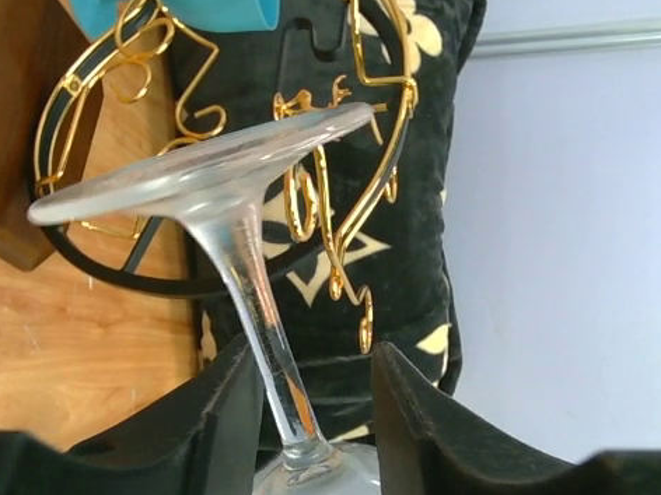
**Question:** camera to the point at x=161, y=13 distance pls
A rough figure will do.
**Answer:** 45 centimeters

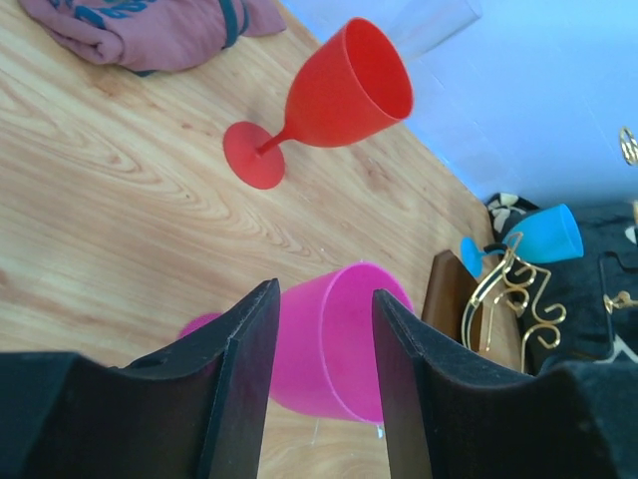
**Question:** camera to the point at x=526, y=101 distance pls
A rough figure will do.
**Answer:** 60 centimeters

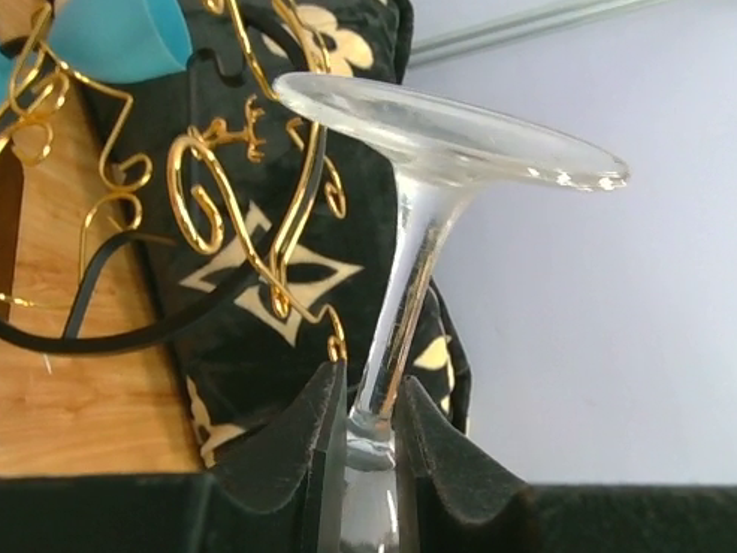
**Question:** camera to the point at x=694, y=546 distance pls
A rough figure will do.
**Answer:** 3 centimeters

